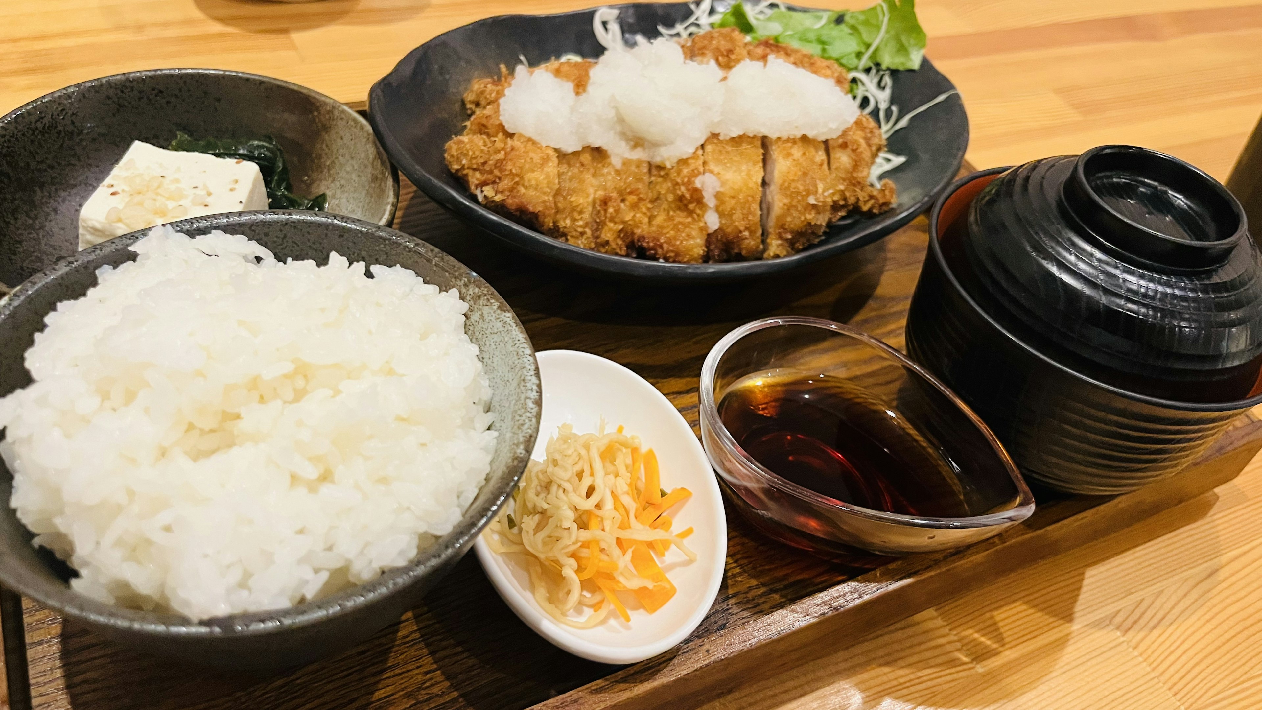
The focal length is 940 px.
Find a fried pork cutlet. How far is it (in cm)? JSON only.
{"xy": [674, 195], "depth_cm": 32.8}
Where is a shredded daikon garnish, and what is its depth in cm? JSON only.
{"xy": [592, 526], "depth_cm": 24.3}
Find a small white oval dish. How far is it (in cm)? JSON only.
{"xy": [678, 466], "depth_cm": 26.8}
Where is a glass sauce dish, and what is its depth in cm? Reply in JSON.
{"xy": [850, 443], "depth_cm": 27.9}
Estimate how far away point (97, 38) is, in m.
0.409
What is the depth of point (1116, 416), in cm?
24.6
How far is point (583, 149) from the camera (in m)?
0.332
